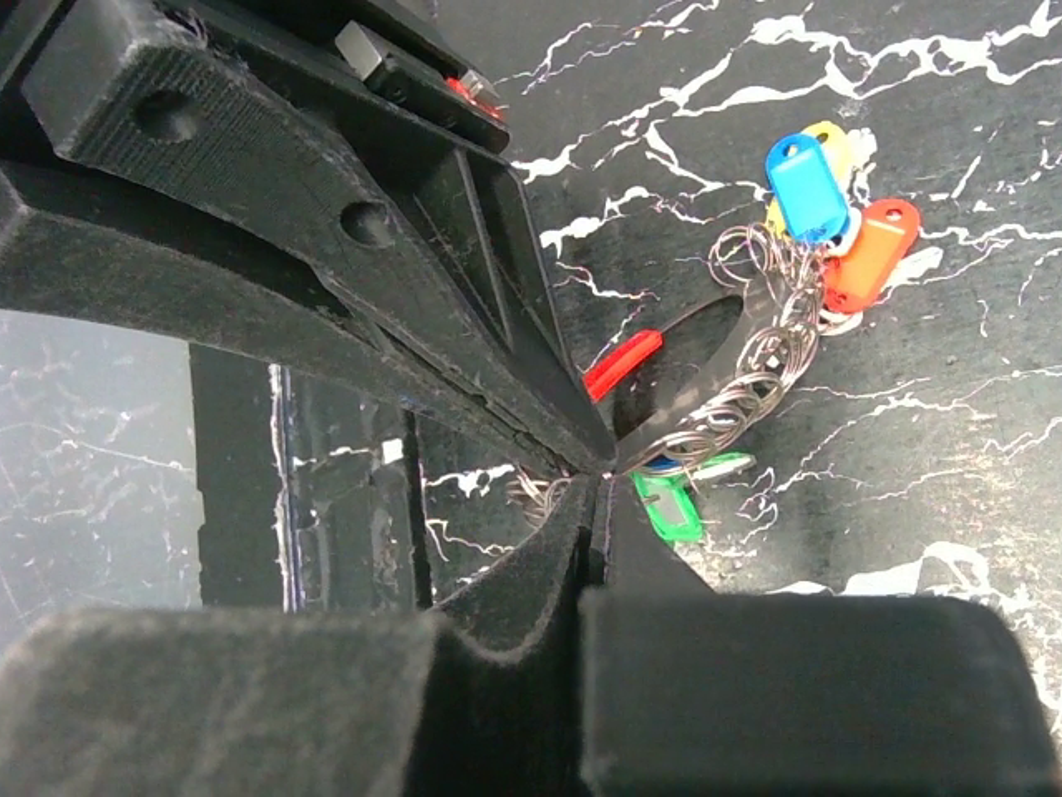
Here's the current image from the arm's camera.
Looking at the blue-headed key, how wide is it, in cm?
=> 2.2 centimetres
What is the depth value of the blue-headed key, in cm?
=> 26.8 centimetres
